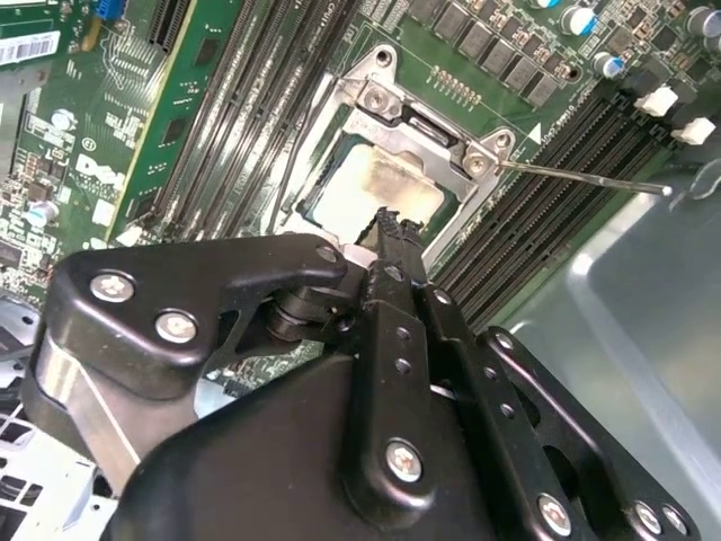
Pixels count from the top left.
<question>I need the actual distance from the thin locking lever at pixel (586, 177) to the spot at pixel (304, 334), not the on-screen one.</question>
<answer>around 0.136 meters</answer>
<question>For the spot at pixel (304, 334) and the thin locking lever at pixel (586, 177), whose distance to the camera is larger?</question>
<answer>the thin locking lever at pixel (586, 177)</answer>
<question>Is the separation between the spot at pixel (70, 422) and the camera under 0.2 meters?</question>
<answer>yes</answer>
<question>What distance separates the spot at pixel (196, 278) from the camera?</question>
<answer>around 0.081 meters</answer>
<question>What's the z-distance of the spot at pixel (74, 375) from the camera?</question>
<answer>around 0.067 meters</answer>
